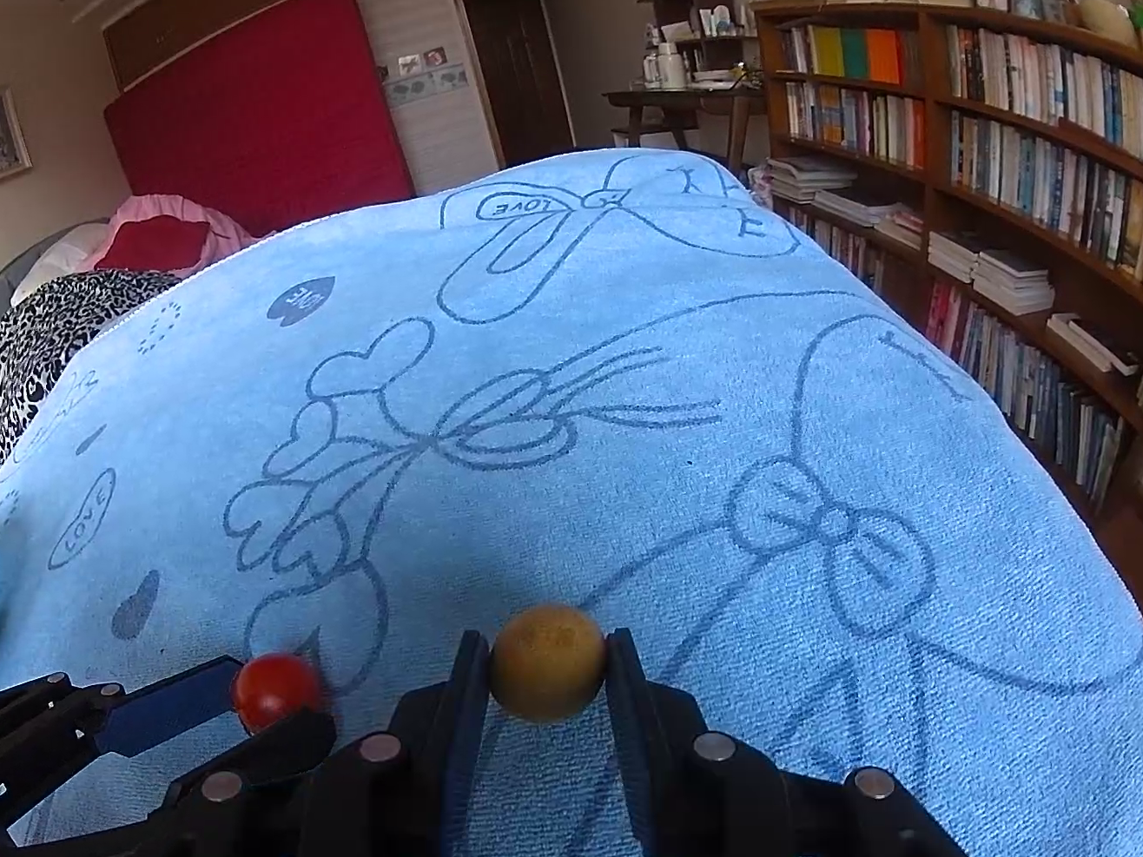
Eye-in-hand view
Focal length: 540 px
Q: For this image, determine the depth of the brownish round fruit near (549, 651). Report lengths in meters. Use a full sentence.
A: The picture puts the brownish round fruit near (549, 651) at a depth of 0.109 m.
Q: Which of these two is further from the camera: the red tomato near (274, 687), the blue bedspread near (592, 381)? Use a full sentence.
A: Comparing how far the red tomato near (274, 687) and the blue bedspread near (592, 381) are from the camera, the farther is the blue bedspread.
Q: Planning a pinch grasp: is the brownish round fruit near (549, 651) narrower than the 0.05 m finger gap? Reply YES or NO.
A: YES
